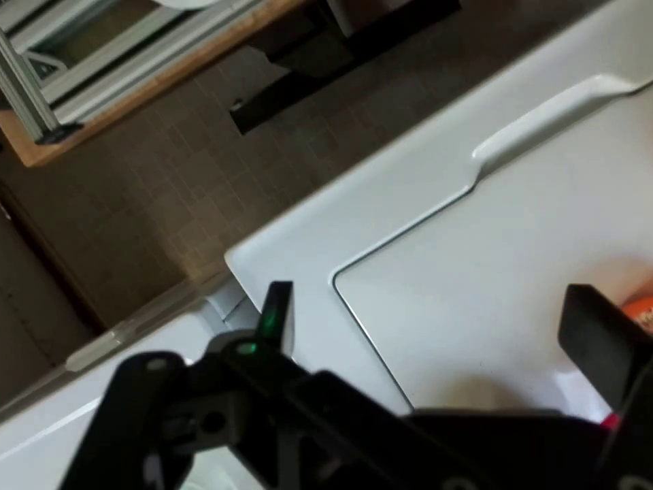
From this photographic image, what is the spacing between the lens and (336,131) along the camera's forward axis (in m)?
1.43

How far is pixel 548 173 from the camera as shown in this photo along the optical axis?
1.525 feet

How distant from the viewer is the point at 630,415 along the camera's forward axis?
0.284 ft

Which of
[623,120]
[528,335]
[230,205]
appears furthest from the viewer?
[230,205]

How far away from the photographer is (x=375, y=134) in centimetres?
141.5

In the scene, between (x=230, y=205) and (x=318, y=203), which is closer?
(x=318, y=203)

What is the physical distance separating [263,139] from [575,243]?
1137 millimetres

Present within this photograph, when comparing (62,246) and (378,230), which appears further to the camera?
(62,246)

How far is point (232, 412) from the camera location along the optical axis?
0.378ft

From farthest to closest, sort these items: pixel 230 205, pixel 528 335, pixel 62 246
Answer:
pixel 62 246 → pixel 230 205 → pixel 528 335

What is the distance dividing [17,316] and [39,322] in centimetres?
6.9

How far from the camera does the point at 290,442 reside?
9.6cm

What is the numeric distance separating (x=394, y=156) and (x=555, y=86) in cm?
15.5

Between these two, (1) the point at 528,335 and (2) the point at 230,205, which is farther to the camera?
(2) the point at 230,205

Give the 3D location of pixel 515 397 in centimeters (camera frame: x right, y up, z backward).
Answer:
(19.6, -15.8, -51.5)

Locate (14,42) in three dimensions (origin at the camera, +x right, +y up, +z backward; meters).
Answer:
(-0.315, 0.205, -0.509)

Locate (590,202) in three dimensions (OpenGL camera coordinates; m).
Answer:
(0.245, 0.039, -0.461)

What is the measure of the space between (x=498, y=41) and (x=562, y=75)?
38.17 inches

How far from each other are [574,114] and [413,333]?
10.34 inches

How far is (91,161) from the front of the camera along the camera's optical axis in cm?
160.8

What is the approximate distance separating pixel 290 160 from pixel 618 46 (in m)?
1.11

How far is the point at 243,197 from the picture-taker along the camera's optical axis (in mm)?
1533

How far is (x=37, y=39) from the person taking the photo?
50.3 centimetres
